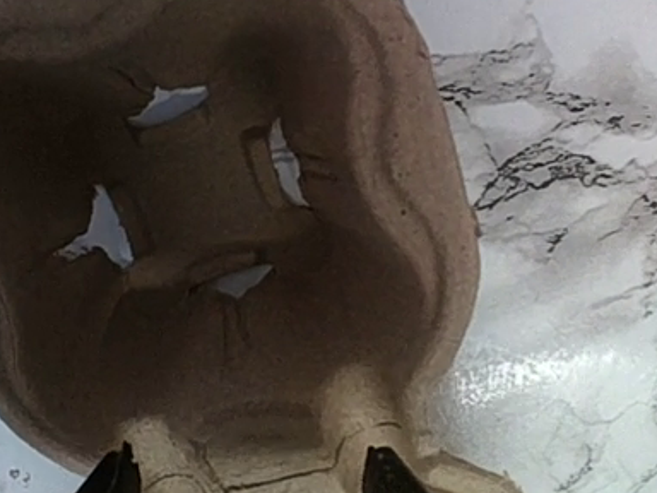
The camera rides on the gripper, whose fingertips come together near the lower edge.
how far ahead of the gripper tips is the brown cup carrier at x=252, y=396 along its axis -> That'd be 1.9 centimeters.
